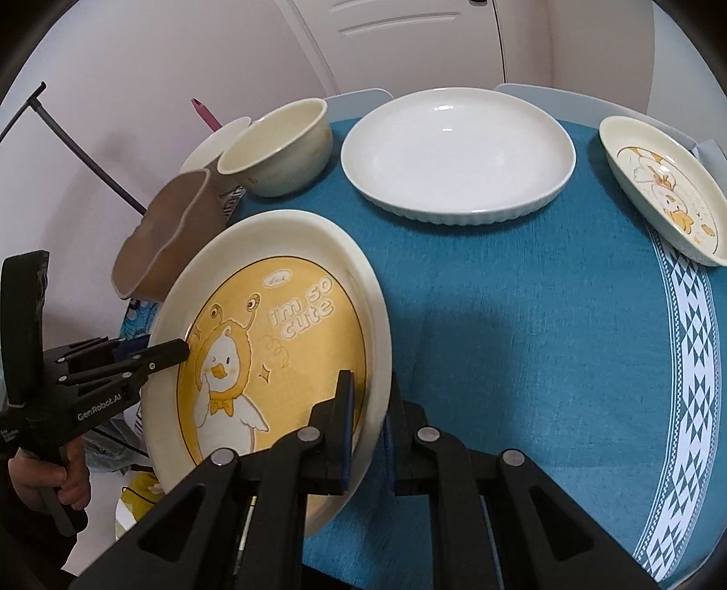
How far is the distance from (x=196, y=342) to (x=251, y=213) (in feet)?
0.46

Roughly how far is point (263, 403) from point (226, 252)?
0.356 feet

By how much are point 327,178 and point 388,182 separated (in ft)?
0.23

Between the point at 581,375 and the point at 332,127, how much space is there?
0.977 feet

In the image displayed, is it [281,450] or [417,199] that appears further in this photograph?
[417,199]

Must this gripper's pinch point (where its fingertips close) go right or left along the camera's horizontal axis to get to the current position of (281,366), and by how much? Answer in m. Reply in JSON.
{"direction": "left", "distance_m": 0.047}

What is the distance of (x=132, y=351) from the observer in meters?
0.15

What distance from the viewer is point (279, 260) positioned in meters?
0.17

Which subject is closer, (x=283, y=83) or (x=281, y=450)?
(x=281, y=450)

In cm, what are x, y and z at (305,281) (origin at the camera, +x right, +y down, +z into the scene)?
(-3.6, -1.6, 16.2)

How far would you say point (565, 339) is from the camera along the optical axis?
11.8 cm

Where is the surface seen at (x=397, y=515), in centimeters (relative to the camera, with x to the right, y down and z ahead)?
(1.7, 10.8, 11.7)

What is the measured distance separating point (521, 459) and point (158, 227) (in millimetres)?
381

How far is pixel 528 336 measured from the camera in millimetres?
125

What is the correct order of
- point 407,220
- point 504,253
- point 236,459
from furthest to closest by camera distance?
point 407,220 → point 504,253 → point 236,459

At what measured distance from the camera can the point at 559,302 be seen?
0.408 ft

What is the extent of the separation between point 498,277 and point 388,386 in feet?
0.29

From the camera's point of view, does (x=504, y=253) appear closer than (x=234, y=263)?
Yes

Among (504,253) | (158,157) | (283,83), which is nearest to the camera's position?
(504,253)

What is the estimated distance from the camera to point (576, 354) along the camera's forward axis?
113 mm

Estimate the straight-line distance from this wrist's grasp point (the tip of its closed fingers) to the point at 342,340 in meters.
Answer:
0.03

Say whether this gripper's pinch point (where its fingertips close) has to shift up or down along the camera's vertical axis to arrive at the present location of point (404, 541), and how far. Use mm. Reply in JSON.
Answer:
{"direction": "down", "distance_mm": 87}

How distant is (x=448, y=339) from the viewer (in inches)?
5.49

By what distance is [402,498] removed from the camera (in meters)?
0.12

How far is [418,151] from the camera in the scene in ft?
0.63

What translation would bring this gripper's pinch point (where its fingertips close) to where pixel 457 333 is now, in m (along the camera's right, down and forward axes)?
(0.046, -0.024, 0.010)

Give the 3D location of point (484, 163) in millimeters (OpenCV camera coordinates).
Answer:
(86, -106, 171)
